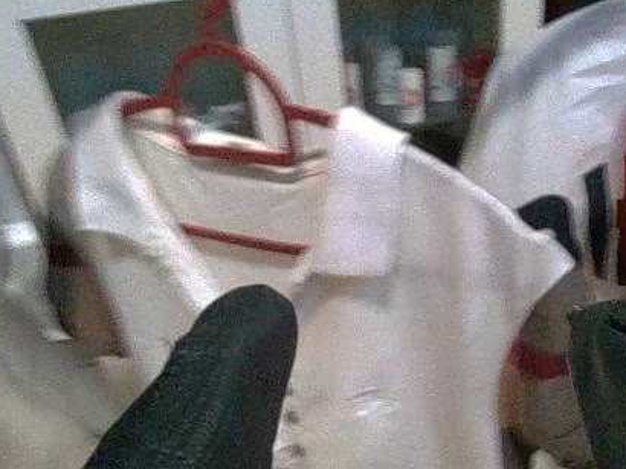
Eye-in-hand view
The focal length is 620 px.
Looking at this photo, what's the depth of the spot at pixel <423, 112>? Roughly is fine. Tell me briefly.
Roughly 985 mm from the viewpoint.
how far past the spot at pixel <245, 404> is the spot at pixel <587, 16>, depth-wise
Roughly is fine. Tell me briefly.
375 mm.
Distance of the spot at pixel <530, 164> from the lens? Roughly is fine. Tell me briefly.
It's 496 mm away.
Depth to the spot at pixel <129, 155>, please. Roughly is fine. Tell me briefly.
Approximately 396 mm.
Am I right that the spot at pixel <603, 463> is closer to the camera than the spot at pixel <348, 174>, or not? (Y/N)
Y
how far is it the spot at pixel <587, 16> to the spot at pixel <530, 164>
Roughly is fine. Tell me briefly.
Best guess: 117 mm.
Distance of the spot at pixel <245, 404> relative to the spot at pixel <603, 463>? Roughly is fine. Tell me briefly.
It's about 52 mm.
Distance of the spot at pixel <348, 174> relative to the spot at pixel <423, 112>? Roughly is fine. Tell me briefly.
~710 mm
